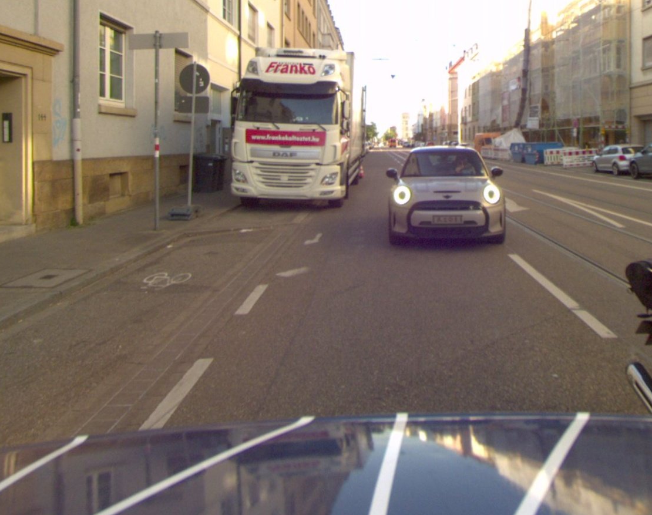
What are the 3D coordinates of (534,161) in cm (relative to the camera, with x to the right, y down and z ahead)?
(1441, -640, 3440)

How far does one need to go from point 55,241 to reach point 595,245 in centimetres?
832

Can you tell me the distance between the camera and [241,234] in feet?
32.2

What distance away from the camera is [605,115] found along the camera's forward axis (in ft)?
91.2

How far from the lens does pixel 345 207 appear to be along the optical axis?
13.6m

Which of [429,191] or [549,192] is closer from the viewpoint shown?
[429,191]

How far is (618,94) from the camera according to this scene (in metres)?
29.3

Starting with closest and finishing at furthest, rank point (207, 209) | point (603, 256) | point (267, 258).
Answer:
point (603, 256) → point (267, 258) → point (207, 209)

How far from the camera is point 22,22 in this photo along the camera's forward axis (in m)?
8.18

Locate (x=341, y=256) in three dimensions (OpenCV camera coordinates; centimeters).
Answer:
(30, -4, 800)

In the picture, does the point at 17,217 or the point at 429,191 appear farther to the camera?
the point at 17,217

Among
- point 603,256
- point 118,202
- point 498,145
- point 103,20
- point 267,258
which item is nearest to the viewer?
point 603,256

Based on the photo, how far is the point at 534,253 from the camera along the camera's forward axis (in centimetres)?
747

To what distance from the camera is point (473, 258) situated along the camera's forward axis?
7.43 m

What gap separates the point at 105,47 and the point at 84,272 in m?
5.71

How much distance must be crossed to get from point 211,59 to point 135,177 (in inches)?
245

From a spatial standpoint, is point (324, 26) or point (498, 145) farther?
point (324, 26)

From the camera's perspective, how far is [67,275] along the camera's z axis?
23.4 feet

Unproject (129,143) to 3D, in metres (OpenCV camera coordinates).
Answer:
(-4.04, -2.45, 11.76)

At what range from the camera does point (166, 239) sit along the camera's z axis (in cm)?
914

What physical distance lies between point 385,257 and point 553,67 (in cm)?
3743

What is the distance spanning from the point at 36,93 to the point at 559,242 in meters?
8.44

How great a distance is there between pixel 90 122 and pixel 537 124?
3753 centimetres
